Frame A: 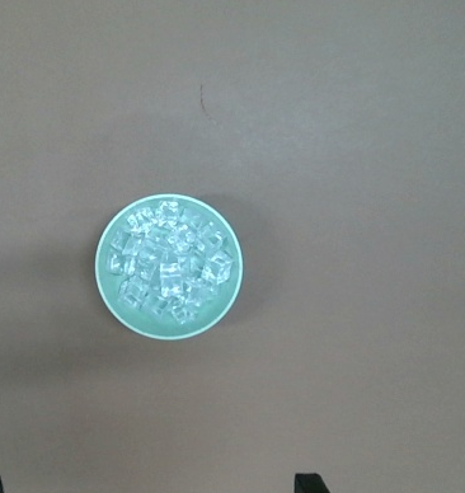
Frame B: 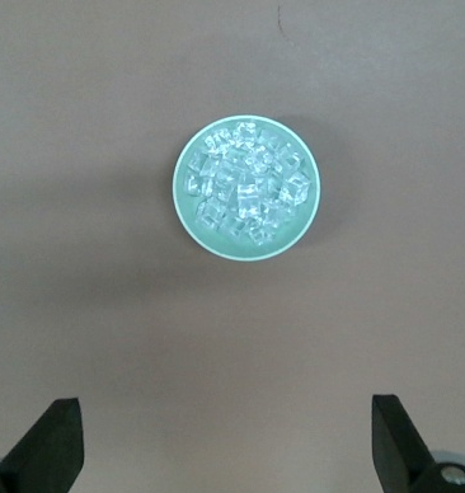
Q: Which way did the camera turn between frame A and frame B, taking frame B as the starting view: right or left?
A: Right
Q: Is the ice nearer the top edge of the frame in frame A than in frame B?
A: No
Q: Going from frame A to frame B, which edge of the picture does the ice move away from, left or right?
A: Left
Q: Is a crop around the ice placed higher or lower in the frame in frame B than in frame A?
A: Higher
